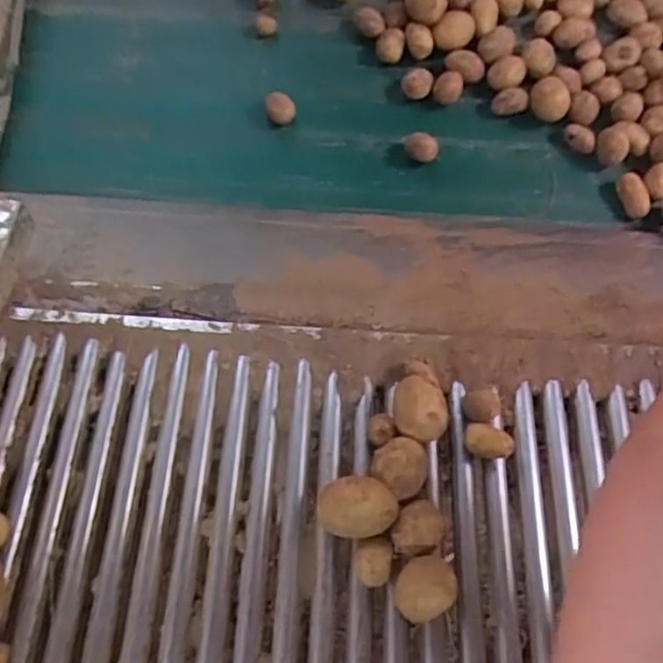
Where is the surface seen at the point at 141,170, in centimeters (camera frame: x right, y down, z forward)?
(-23.6, -20.0, 79.5)

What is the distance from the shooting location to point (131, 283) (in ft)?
1.981

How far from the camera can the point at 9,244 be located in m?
0.582

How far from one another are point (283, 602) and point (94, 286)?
1.091 ft

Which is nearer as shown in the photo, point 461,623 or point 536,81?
point 461,623

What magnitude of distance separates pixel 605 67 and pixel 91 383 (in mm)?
676

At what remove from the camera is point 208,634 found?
1.482 ft

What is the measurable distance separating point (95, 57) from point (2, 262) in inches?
16.83

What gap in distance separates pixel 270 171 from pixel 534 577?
539mm

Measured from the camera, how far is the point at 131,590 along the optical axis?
46.2 centimetres

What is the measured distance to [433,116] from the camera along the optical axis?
79.6cm

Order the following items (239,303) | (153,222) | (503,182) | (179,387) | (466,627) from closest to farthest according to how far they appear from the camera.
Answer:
1. (466,627)
2. (179,387)
3. (239,303)
4. (153,222)
5. (503,182)

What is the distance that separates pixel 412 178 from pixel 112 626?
0.580 meters

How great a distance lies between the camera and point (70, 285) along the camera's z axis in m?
0.599

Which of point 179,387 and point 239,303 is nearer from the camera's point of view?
point 179,387

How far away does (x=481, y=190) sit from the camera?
0.783 metres

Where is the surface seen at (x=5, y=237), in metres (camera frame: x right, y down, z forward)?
(-0.294, -0.085, 0.579)

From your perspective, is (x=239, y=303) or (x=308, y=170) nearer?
(x=239, y=303)

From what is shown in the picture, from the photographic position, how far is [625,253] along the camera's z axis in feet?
2.309

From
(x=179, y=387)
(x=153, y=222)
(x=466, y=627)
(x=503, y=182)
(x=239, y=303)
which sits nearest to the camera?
(x=466, y=627)

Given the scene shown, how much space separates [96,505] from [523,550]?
12.83 inches

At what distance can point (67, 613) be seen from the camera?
45.0 cm

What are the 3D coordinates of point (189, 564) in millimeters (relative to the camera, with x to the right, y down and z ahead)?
(-104, 172, 472)
